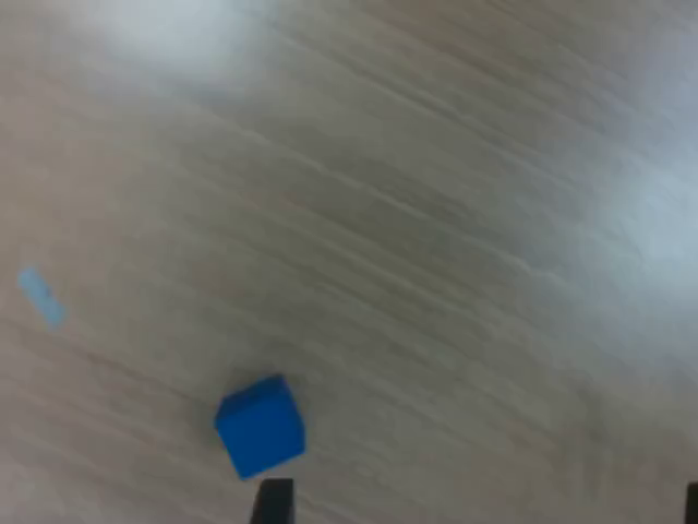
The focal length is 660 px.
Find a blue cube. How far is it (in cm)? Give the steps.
Location: (260, 428)
Endpoints: (244, 390), (279, 464)
Size in pixels = √((279 - 244)² + (464 - 390)²) = 82 px
Actual size ≈ 3.1 cm
Depth = focal length · actual size / size in pixels = 660 · 3.1 / 82 = 25.0 cm
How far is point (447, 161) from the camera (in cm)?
25.7
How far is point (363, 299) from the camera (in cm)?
26.3
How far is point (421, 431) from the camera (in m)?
0.273
